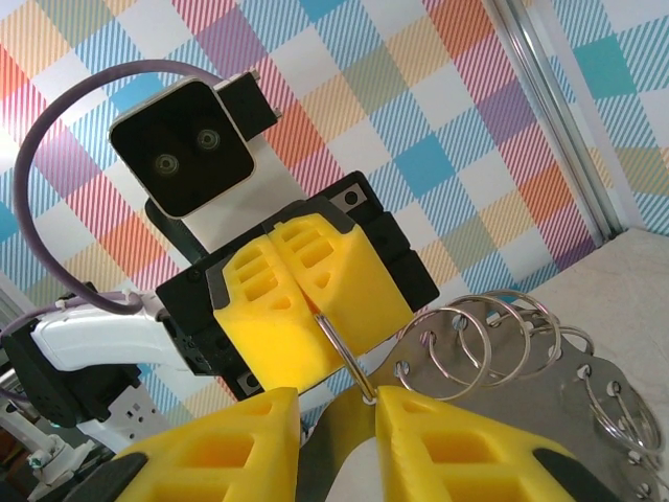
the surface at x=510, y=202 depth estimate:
78 cm.
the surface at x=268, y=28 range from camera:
67 cm.
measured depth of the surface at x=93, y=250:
73 cm.
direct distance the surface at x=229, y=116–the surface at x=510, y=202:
73 cm.
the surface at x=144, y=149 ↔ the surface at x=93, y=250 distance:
69 cm.
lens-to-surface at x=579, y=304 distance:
65 cm.
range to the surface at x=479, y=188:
77 cm.
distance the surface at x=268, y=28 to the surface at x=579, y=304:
67 cm.
